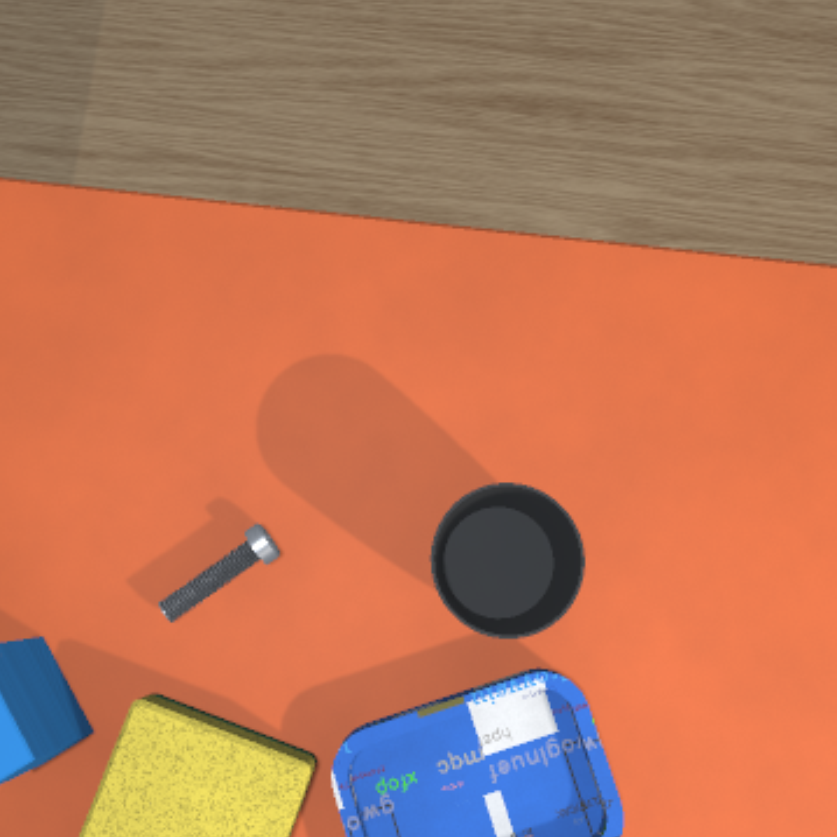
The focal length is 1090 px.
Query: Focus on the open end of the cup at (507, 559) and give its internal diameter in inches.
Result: about 2.0 inches
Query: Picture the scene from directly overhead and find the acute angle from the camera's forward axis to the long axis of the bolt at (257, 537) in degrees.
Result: about 57 degrees
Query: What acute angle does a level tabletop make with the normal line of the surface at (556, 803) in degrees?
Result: about 90 degrees
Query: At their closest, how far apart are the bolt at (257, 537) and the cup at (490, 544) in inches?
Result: about 2.4 inches
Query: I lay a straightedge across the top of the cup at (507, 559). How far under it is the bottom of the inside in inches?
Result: about 1.9 inches
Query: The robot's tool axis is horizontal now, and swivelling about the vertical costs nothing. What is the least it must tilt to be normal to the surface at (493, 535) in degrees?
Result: about 90 degrees
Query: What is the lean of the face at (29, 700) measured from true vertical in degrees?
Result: about 0 degrees
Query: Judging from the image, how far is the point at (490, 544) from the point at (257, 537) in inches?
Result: about 3.5 inches
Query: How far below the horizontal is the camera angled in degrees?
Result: about 82 degrees
